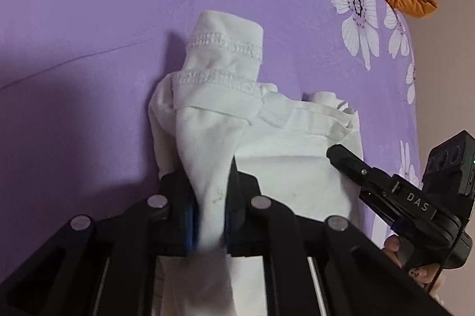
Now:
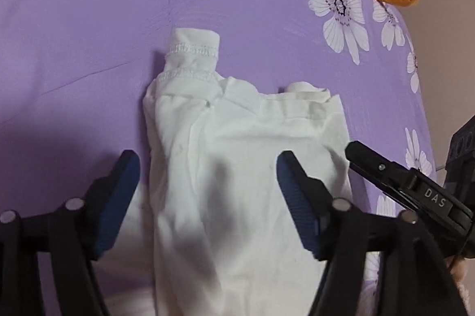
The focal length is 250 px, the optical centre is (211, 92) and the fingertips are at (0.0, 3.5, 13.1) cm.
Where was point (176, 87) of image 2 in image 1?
[207, 97]
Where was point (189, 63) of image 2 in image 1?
[226, 63]
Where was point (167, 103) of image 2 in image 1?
[195, 119]
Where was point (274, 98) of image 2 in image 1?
[302, 107]
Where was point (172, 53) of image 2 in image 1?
[200, 45]
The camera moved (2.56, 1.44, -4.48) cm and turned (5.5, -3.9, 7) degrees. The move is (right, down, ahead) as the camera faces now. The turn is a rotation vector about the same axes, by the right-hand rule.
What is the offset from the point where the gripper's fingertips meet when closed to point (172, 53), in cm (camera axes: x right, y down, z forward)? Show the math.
In image 1: (200, 45)
Lens distortion: small
With the camera's turn undone = (200, 45) rotated by (-5.5, 3.9, -7) degrees = (213, 70)
Shift in x = 213 − 172 = 41 px
Pixels from centre = 213 − 211 = 2 px
Depth = (focal length × move right − pixels from centre × move ahead) ÷ shift = (250 × 2.56 − 2 × (-4.48)) ÷ 41 = (640 − (-8.96)) ÷ 41 = 648.96 ÷ 41 = 15.8 cm
Right of the camera = (x − centre x) × depth ÷ focal length = (172 − 211) × 15.8 ÷ 250 = -2.5 cm
Down from the camera = (y − centre y) × depth ÷ focal length = (53 − 92) × 15.8 ÷ 250 = -2.5 cm
Offset = (right, down, depth) − fingertips = (-2.5, -2.5, 15.8) − (0.0, 3.5, 13.1) = (-2.5, -6.0, 2.7) cm
Between the fingers? no
